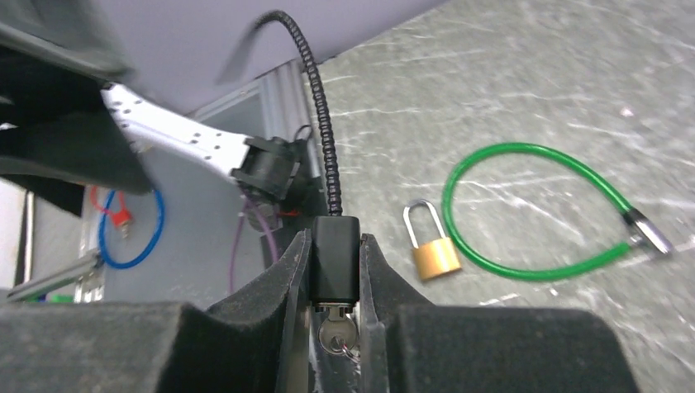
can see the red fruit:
Nope.
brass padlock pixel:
column 435, row 256
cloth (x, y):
Not found.
